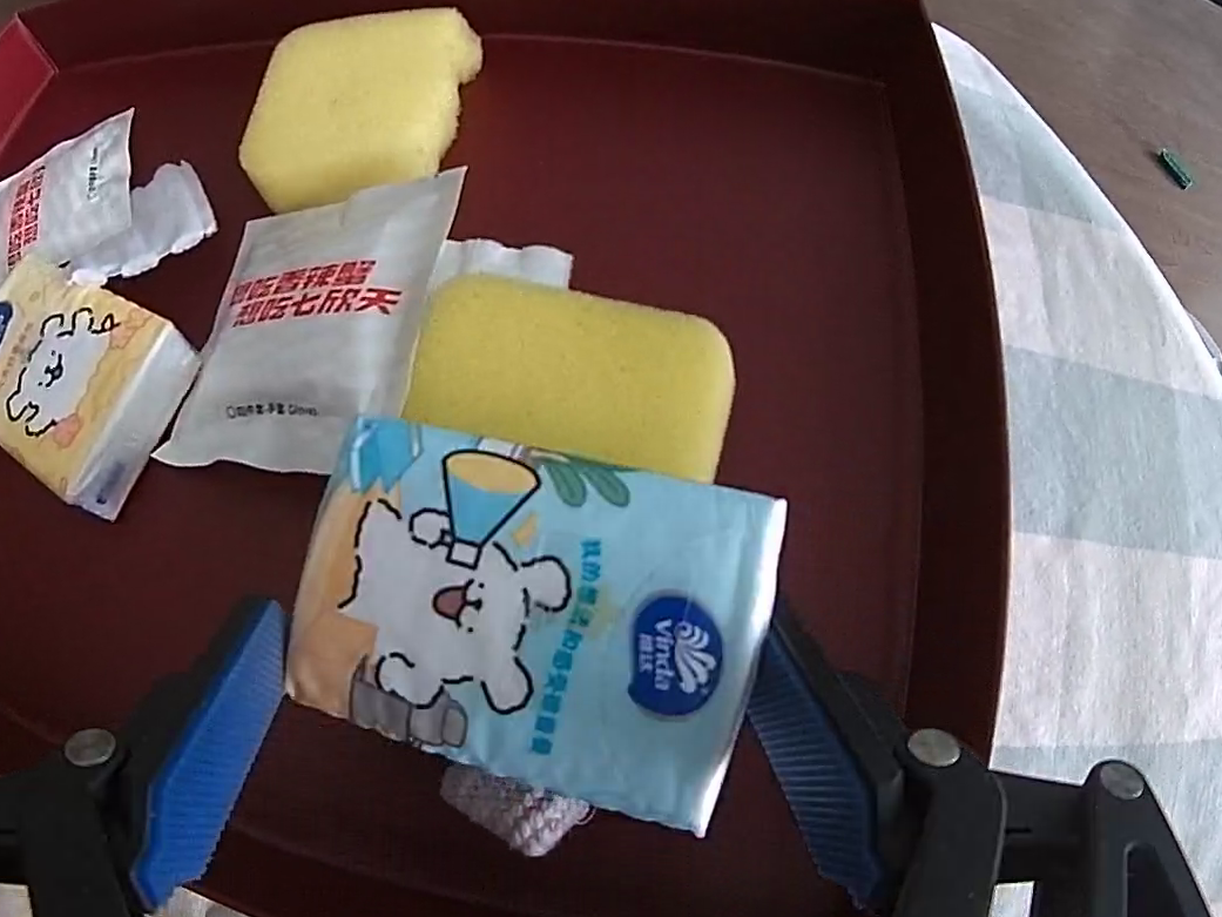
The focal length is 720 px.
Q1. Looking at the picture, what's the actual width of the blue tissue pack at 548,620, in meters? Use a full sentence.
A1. The blue tissue pack at 548,620 has a width of 0.050 m.

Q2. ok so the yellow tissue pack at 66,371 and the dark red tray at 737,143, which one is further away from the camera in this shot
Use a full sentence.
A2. Between the dark red tray at 737,143 and the yellow tissue pack at 66,371, the one that lies farther from the camera is the dark red tray.

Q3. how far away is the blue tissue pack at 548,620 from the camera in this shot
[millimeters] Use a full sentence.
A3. Looking through the camera, the blue tissue pack at 548,620 is about 104 mm away.

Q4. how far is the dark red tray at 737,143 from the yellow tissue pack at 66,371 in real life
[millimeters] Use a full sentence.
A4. The actual distance between the yellow tissue pack at 66,371 and the dark red tray at 737,143 is close to 196 mm.

